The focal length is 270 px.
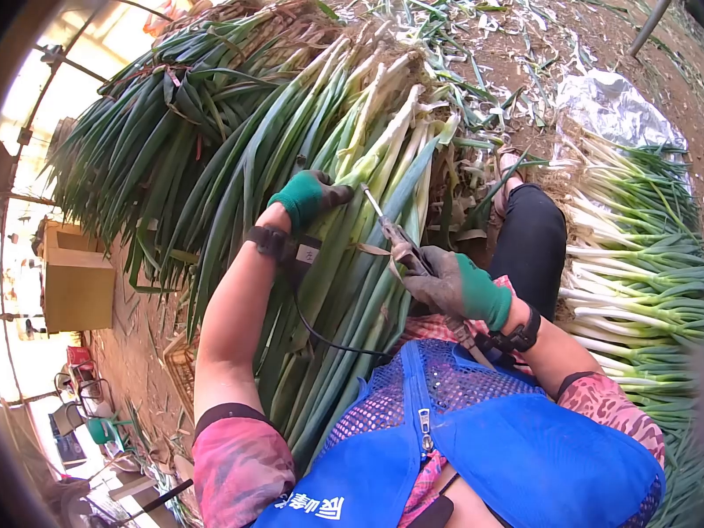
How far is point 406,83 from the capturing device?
583 mm

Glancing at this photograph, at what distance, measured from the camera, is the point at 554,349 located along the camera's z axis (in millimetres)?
261

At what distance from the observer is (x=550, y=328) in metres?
0.27

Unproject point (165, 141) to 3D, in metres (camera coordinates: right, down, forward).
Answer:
(-0.428, -0.273, 0.455)

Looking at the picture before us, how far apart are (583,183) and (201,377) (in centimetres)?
108.6

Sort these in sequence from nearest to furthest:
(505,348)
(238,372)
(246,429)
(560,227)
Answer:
(246,429)
(238,372)
(505,348)
(560,227)

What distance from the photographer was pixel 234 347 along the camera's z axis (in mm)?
278

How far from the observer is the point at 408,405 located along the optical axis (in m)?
0.23

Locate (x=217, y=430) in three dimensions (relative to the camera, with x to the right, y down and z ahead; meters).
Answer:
(-0.126, 0.147, 0.188)

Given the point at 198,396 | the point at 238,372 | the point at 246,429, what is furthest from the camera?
the point at 238,372

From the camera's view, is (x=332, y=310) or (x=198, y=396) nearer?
(x=198, y=396)

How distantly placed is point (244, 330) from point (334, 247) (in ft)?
0.63

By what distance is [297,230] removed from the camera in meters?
0.35

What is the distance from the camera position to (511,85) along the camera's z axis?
0.78 meters

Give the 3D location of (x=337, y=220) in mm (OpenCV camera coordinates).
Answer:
(-23, -68, 426)

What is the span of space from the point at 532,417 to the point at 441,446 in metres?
0.08

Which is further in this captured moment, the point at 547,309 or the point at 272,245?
the point at 547,309

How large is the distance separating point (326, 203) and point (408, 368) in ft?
0.81

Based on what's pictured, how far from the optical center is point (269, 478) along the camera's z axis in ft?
0.53

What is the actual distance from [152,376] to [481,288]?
1923 millimetres

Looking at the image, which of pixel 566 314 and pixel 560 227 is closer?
pixel 560 227

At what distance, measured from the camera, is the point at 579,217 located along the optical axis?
58.9 cm

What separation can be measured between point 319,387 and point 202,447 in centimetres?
20.4
